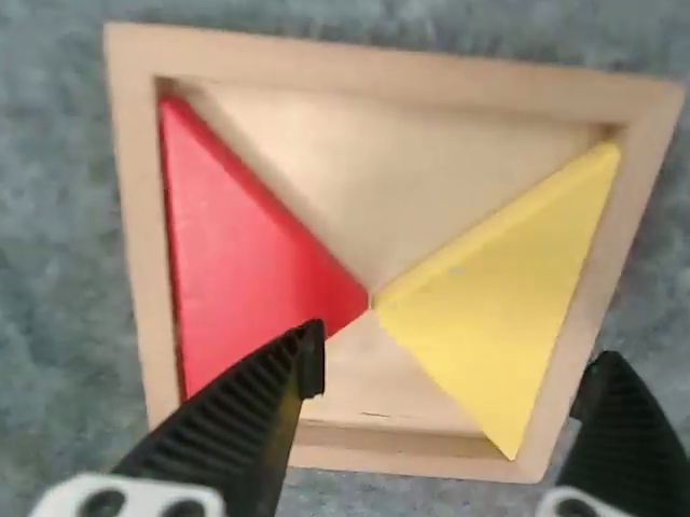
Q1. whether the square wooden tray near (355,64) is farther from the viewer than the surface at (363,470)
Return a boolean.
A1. False

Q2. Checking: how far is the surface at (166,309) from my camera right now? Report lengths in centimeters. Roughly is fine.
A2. 14 cm

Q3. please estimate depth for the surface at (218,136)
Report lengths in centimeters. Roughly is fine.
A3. 13 cm

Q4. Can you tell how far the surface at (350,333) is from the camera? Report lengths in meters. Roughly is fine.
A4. 0.15 m

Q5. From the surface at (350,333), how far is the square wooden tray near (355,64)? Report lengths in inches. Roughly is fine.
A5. 3 in

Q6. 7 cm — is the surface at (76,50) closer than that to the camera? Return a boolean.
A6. False

